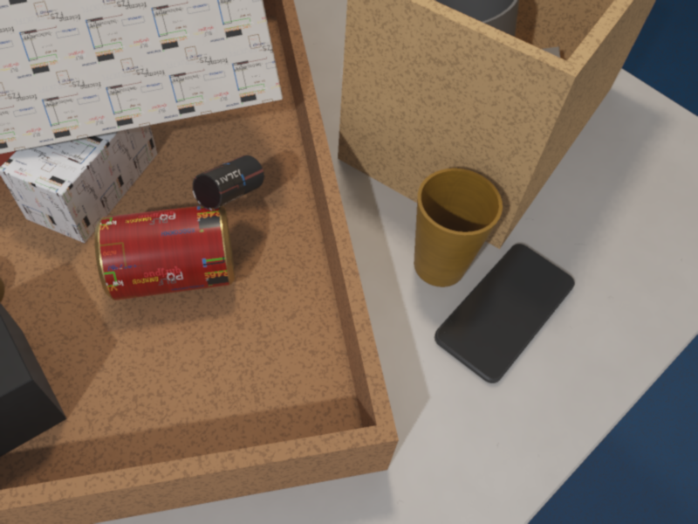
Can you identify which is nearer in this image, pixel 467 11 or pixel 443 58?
pixel 443 58

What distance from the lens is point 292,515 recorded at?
19.78 inches

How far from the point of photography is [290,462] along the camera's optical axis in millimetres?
458

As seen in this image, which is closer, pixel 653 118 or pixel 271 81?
pixel 271 81

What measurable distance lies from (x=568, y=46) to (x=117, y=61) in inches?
20.44

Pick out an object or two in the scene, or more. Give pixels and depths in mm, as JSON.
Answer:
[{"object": "battery", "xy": [228, 182], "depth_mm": 560}, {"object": "phone", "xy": [504, 313], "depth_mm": 604}, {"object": "cup", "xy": [455, 211], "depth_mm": 612}, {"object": "can", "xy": [163, 251], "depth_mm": 546}]

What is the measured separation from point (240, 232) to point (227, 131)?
0.459 feet

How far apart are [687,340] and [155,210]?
52.9 cm

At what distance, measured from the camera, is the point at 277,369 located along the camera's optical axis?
56.5 cm

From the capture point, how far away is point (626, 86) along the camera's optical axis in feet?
2.630

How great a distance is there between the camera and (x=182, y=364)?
563mm

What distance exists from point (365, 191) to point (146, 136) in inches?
9.08

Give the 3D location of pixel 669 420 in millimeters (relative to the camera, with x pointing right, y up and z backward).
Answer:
(706, -349, -1431)

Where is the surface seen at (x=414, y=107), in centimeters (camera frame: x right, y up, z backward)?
(6.0, 13.9, -58.7)

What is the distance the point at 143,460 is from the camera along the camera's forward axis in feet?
1.693

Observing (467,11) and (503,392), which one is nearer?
(503,392)

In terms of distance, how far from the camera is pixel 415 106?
1.922 ft

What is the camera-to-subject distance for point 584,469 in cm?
136.0
